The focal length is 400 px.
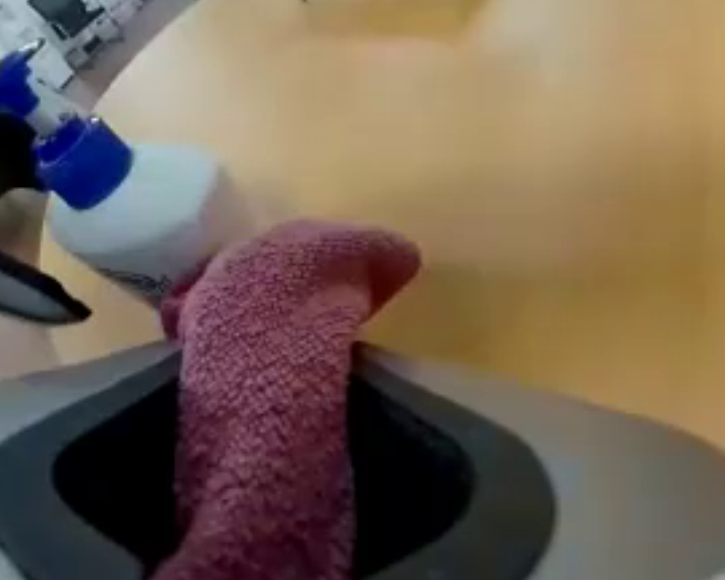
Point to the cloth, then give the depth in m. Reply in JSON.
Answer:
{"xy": [269, 463], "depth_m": 0.085}

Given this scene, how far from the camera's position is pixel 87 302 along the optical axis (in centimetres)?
30.9

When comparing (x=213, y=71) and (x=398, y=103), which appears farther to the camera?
(x=213, y=71)

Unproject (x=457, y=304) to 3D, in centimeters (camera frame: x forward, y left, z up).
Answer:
(21.9, -4.9, -0.8)

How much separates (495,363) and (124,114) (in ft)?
1.782

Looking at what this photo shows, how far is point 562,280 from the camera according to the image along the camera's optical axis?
0.670ft

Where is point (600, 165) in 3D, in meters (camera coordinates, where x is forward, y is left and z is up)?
(0.221, -0.140, 0.063)

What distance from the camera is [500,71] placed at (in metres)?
0.276

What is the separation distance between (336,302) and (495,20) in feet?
1.088

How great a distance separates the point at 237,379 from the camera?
86 mm

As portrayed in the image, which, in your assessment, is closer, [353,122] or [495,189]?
[495,189]

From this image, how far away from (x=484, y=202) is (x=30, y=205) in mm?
2656

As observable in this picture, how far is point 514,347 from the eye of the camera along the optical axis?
0.657 feet

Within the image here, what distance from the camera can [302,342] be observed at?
9.1 cm

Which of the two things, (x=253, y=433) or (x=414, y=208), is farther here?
(x=414, y=208)

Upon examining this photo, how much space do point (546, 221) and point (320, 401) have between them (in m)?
0.178

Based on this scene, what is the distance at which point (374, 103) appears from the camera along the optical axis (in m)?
0.307

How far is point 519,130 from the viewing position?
0.250 metres
